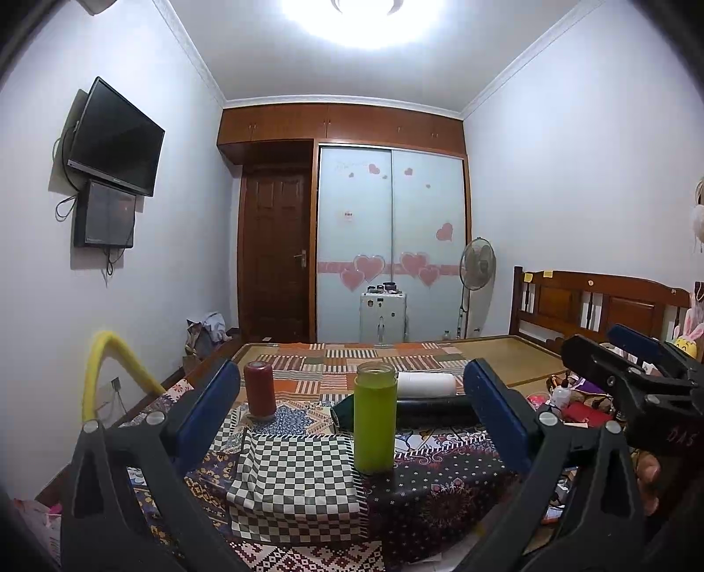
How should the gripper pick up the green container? Close the jaws gently around its sides and keep it upright while lifting, in case there is something inside.
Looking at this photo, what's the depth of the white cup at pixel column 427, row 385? 524 mm
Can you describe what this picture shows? It shows a bedroom seen from between dark gripper arms, with containers on patterned cloths in front, a wall-mounted screen on the left, a wardrobe with sliding doors at the back, and a fan and wooden headboard on the right.
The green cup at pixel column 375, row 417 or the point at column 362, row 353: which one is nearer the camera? The green cup at pixel column 375, row 417
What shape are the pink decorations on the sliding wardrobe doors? They are heart-shaped.
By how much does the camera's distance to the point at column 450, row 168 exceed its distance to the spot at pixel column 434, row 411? 1970 mm
